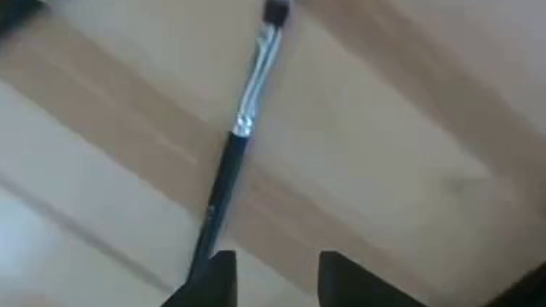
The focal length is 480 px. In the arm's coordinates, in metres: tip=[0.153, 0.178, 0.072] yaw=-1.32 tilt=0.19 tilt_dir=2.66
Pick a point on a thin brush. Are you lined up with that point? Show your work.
Thin brush: at (246, 125)
Going straight down, the gripper lands at: (289, 125)
Offset right in the image ≈ -0.016 m
Offset up in the image ≈ 0.000 m
Image right, in the arm's axes = (cos(yaw), sin(yaw)) = (cos(-1.32), sin(-1.32)) = (0.248, -0.969)
Image up, in the arm's axes = (-sin(yaw), cos(yaw)) = (0.969, 0.248)
Move = offset right · image right + offset up · image up = -0.016 · (0.248, -0.969) + 0.000 · (0.969, 0.248) = (-0.004, 0.016) m
Target = tip + move = (0.153, 0.178) + (-0.004, 0.016) = (0.149, 0.194) m
Distance to move = √((-0.004)² + 0.016²) = 0.016 m
Lined up (within 0.02 m)? 0.016 < 0.02, so yes
